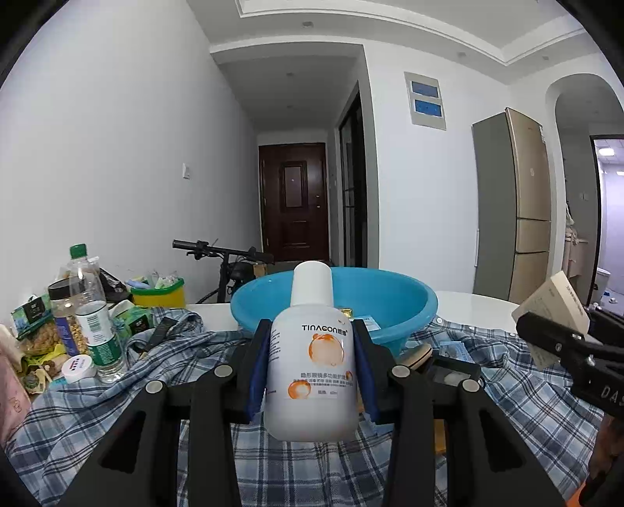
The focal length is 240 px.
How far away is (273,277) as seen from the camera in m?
0.512

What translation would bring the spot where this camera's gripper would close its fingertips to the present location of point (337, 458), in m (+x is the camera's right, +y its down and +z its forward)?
(0.026, 0.157, 0.047)

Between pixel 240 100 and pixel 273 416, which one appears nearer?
pixel 273 416

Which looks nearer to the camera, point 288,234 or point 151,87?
point 151,87

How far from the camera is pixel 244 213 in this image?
2.988m

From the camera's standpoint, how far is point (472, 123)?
4.803 feet

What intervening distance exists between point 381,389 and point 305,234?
434.8 centimetres

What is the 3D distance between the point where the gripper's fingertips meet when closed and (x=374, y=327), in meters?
0.313

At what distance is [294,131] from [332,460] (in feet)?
15.068

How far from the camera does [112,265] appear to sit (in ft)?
2.129

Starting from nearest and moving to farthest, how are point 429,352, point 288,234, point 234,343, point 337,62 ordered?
point 429,352, point 234,343, point 337,62, point 288,234

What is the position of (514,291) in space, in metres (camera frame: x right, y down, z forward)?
(1.500, 0.206, 1.286)

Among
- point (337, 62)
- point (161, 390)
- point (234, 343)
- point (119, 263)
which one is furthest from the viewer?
point (337, 62)

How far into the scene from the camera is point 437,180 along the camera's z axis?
62.87 inches

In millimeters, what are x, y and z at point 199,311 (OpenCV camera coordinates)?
(-295, 125, 577)

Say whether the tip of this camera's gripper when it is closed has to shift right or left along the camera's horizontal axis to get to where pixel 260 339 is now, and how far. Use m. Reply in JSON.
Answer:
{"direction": "left", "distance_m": 0.022}

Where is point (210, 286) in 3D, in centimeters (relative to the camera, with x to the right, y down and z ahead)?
(-76.8, 17.4, 171.1)

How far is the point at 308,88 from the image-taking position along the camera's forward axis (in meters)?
2.266

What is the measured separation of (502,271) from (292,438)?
198.7 centimetres

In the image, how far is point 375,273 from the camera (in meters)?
0.523

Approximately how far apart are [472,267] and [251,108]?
3286 mm

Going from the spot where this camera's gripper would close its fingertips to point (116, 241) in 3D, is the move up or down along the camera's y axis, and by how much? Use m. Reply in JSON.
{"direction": "up", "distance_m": 0.119}

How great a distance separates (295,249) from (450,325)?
4.063 meters

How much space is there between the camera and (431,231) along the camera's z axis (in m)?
1.688

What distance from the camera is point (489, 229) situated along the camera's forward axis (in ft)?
5.051

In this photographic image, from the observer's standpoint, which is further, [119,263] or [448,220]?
[448,220]

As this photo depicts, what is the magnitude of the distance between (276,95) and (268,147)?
160.9 cm
